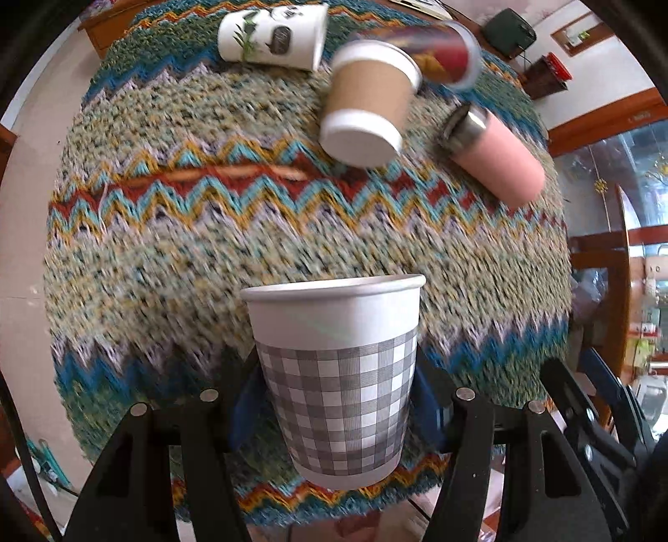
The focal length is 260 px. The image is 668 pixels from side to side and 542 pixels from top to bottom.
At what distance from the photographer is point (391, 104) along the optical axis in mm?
136

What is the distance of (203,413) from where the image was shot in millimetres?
63

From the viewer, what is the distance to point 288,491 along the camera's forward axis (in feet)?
0.564

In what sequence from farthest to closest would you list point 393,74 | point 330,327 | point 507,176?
point 507,176 > point 393,74 > point 330,327

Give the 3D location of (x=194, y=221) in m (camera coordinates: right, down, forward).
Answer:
(-0.100, -0.041, 0.160)

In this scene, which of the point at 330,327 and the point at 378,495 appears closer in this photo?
the point at 330,327

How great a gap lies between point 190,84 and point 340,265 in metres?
0.216

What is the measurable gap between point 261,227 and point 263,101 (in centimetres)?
11.1

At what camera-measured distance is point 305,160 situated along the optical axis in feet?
0.582

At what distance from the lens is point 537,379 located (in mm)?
258

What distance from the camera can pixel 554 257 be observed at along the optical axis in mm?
267

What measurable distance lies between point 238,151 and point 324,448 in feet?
0.628

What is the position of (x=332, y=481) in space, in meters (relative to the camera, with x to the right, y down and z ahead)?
(-0.001, 0.081, 0.079)

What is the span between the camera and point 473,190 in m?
0.221

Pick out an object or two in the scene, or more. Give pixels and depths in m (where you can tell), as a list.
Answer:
- pink steel tumbler [496,156]: 0.172 m
- red printed cup [434,54]
- white panda-print cup [272,35]
- brown paper cup [368,109]: 0.131 m
- grey-checked white paper cup [338,375]: 0.071 m
- knitted zigzag cloth [208,233]: 0.162 m

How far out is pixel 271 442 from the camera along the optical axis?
170 millimetres

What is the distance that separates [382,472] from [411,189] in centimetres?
20.0
